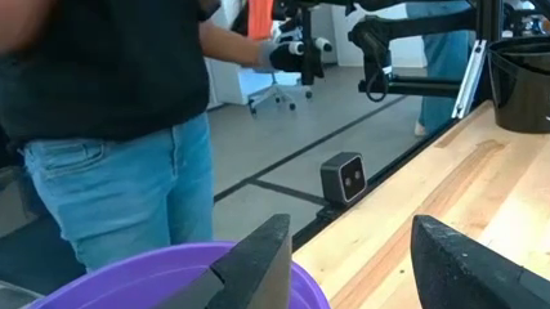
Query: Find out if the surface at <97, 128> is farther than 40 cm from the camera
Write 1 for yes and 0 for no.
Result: 1
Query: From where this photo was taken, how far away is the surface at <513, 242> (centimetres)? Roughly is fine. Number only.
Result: 35
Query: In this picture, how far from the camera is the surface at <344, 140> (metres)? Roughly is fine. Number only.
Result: 3.13
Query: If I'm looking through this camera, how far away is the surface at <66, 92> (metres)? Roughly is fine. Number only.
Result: 0.59
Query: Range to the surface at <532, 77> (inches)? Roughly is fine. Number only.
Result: 21
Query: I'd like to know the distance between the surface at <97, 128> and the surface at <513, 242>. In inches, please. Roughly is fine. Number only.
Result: 21
